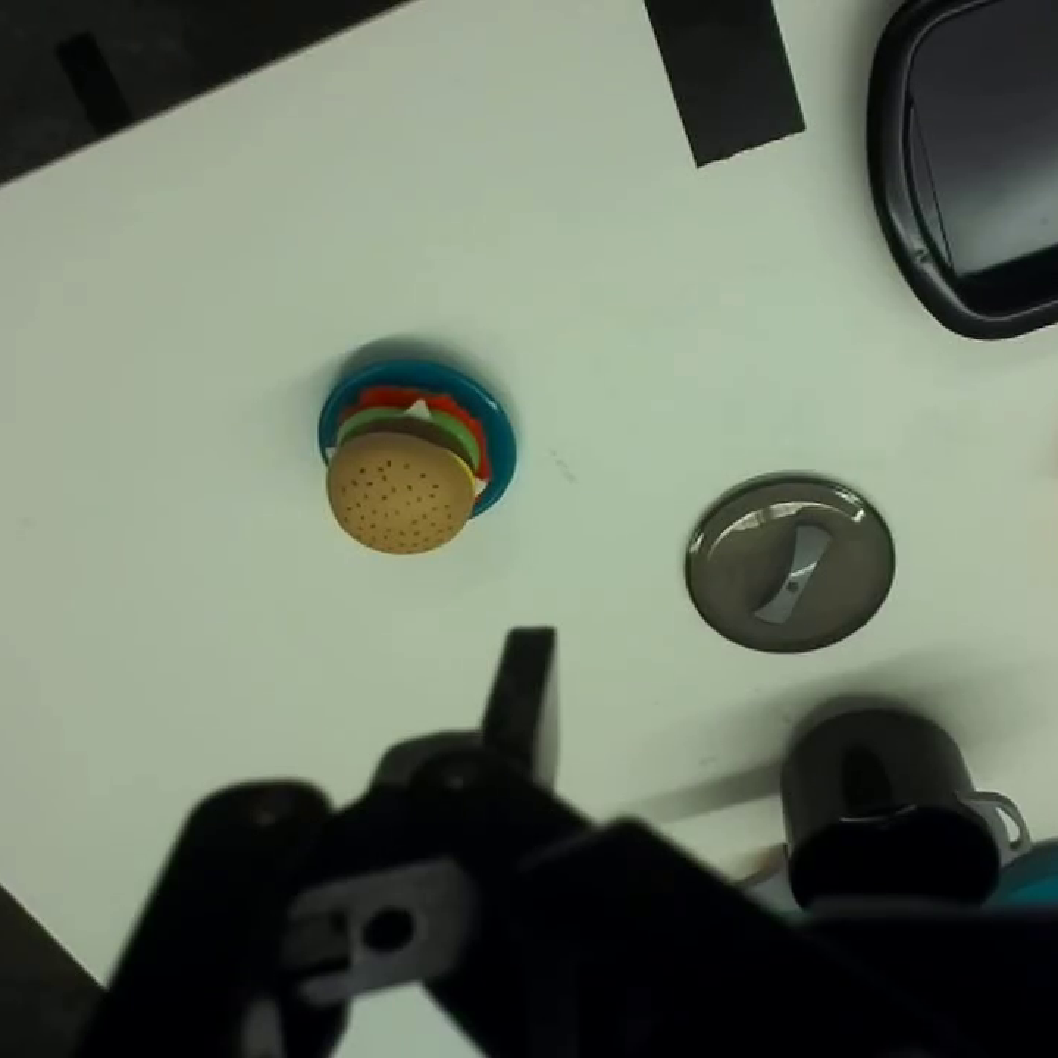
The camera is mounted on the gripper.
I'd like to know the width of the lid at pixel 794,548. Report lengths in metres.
0.112
